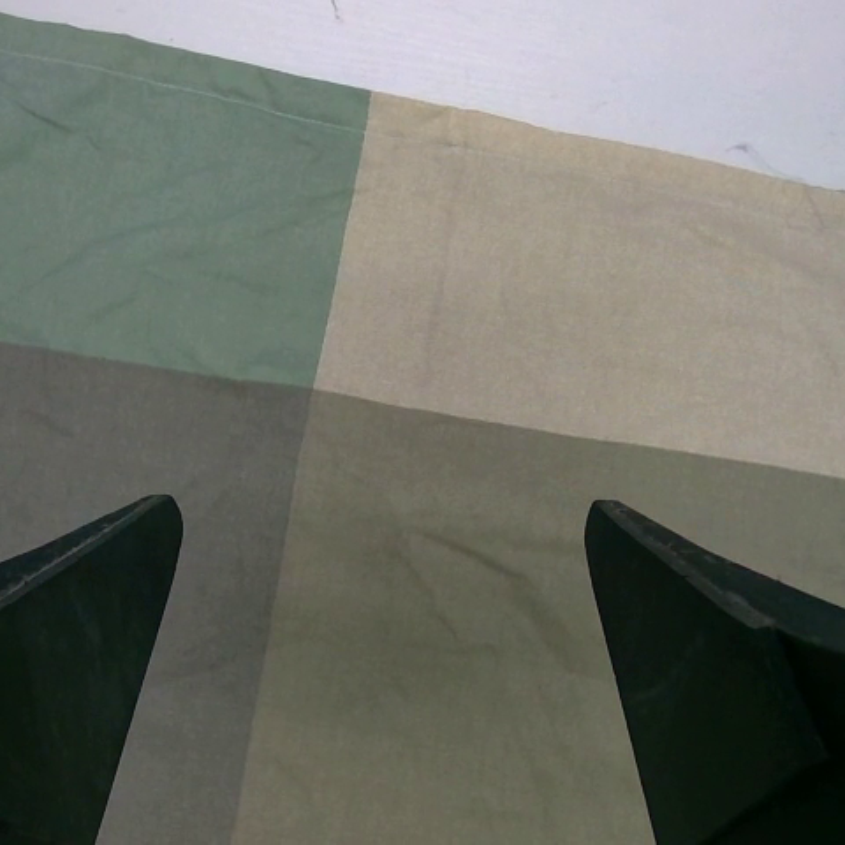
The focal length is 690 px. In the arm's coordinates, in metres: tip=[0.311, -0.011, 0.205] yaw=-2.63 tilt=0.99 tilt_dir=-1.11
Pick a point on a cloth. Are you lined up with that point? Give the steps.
Cloth: pixel (389, 330)
Going straight down, the gripper lands at: (366, 508)
Gap right in the picture ≈ 0.011 m
Gap up in the picture ≈ 0.087 m
Picture right, in the arm's axes = (cos(yaw), sin(yaw)) = (cos(-2.63), sin(-2.63)) = (-0.872, -0.490)
Picture up, in the arm's axes = (-sin(yaw), cos(yaw)) = (0.490, -0.872)
Move = gap right × picture right + gap up × picture up = 0.011 × (-0.872, -0.490) + 0.087 × (0.490, -0.872) = (0.033, -0.081) m
New position = tip + move = (0.311, -0.011) + (0.033, -0.081) = (0.344, -0.092) m
Distance to move = √(0.033² + (-0.081)²) = 0.087 m
Lined up (within 0.02 m)? 0.087 ≥ 0.02, so no
